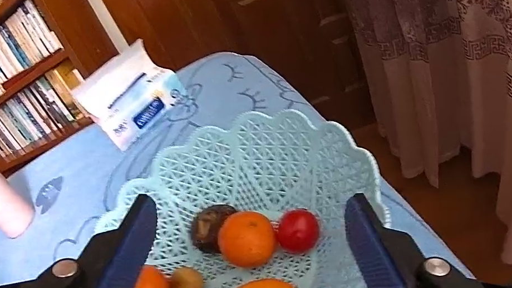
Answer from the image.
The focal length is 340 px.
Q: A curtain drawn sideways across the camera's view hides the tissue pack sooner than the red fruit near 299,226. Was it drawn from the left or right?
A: left
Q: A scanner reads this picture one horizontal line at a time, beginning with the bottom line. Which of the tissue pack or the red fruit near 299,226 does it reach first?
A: the red fruit
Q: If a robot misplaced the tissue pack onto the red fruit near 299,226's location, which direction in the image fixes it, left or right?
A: left
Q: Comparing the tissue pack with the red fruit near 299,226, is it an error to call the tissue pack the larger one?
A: no
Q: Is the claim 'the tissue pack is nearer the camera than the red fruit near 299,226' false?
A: yes
